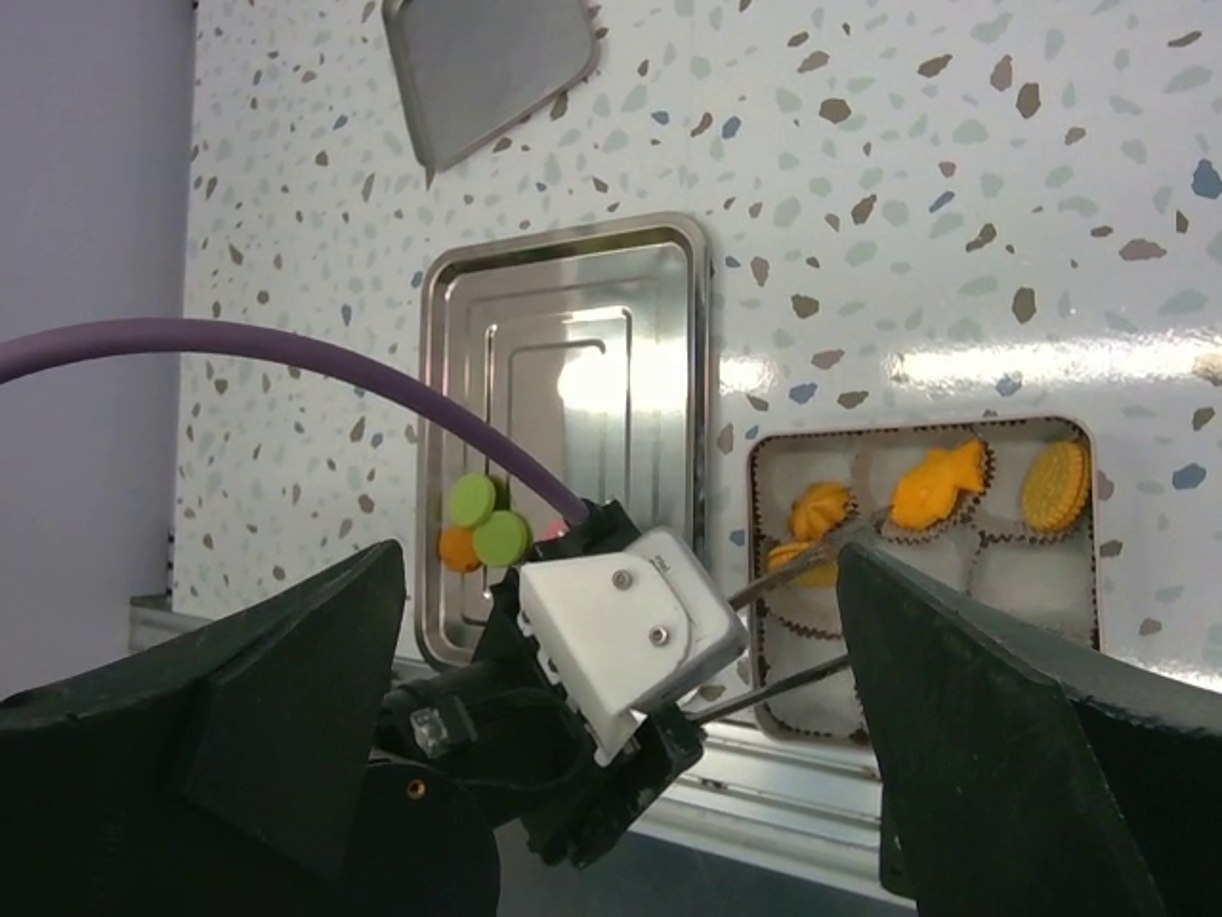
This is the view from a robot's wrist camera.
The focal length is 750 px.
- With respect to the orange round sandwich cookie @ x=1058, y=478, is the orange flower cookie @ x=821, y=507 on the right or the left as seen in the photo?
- left
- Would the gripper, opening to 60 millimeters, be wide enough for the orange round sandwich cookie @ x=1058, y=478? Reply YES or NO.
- YES
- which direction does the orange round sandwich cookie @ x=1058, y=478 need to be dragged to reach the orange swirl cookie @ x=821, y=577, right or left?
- left
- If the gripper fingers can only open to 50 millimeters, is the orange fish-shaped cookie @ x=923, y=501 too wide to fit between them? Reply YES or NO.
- NO
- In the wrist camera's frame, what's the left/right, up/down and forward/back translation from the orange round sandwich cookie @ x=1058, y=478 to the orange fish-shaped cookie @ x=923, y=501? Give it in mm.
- left 56 millimeters, down 13 millimeters, forward 38 millimeters
